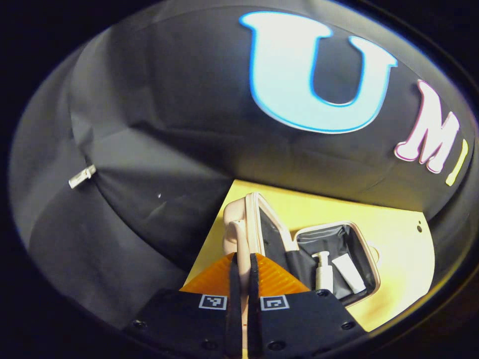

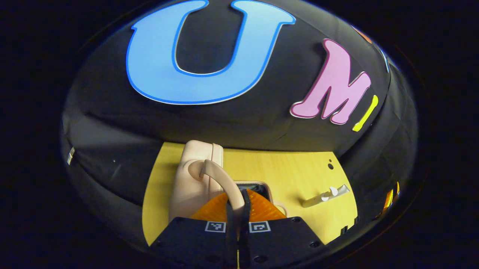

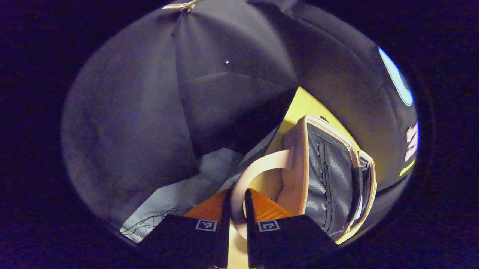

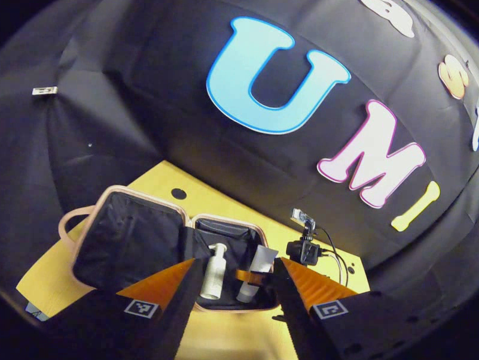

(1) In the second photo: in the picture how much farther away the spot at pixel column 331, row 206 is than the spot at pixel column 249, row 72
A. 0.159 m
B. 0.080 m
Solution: A
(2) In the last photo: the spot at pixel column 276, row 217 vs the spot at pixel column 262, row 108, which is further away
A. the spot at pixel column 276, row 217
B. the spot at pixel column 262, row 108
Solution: A
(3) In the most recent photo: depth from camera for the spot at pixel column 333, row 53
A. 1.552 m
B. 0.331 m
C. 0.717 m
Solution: B
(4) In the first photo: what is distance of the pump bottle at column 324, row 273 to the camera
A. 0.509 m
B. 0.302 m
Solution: B
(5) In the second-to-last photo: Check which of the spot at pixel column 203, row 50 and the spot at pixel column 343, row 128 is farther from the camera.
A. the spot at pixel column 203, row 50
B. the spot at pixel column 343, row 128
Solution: B
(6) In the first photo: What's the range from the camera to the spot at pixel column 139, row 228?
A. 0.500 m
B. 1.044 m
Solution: A
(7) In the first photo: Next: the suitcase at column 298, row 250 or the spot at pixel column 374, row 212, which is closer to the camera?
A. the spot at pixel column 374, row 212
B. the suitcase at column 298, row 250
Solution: B
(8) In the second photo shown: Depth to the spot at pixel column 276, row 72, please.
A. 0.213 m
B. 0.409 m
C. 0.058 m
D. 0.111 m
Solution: A
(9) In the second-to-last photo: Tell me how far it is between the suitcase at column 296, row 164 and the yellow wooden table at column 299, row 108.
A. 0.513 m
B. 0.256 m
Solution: B
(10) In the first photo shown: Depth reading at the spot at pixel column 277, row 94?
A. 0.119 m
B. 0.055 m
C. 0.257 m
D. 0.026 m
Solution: C
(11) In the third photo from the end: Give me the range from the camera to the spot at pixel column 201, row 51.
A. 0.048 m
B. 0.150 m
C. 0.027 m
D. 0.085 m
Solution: B
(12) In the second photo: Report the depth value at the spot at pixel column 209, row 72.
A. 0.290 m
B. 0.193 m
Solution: B
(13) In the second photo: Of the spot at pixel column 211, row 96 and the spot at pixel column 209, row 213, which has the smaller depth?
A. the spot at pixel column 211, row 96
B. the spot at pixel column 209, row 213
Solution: B
